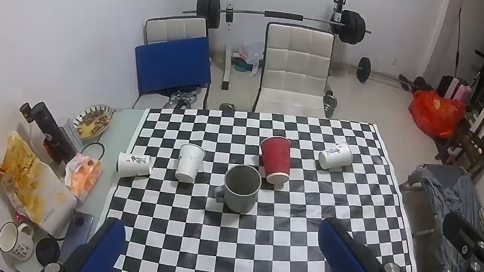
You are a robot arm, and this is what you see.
Operator: Taking the bowl near column 93, row 121 as the reference, is the barbell rack near column 280, row 15 farther or closer from the camera's point of view?
Robot: farther
Operator: Horizontal direction for moving the bowl near column 93, row 121 to the barbell rack near column 280, row 15? (left/right)
Robot: right
Operator: Do you think the white paper cup near column 190, row 162 is narrow enough for the gripper fingers if they open to 10 cm? Write 1 for yes and 0 for no.
Robot: 1
Operator: Look at the red paper cup near column 276, row 160: is the white paper cup near column 190, row 162 to its left or its right in the photo?
Robot: left
Operator: To put the white paper cup near column 190, row 162 at the bowl near column 93, row 121, which way in the frame must it move? Answer with up or down.
Robot: up
Operator: Would you say the barbell rack near column 280, row 15 is farther from the viewer than the white paper cup near column 190, row 162, or closer to the viewer?
Robot: farther
Operator: Which way along the image's horizontal axis does the red paper cup near column 276, row 160 need to go to meet the dark bottle? Reply with left or right.
Robot: left
Operator: To be placed on the barbell rack near column 280, row 15, does the bowl near column 93, row 121 have to go down or up in the frame?
Robot: up
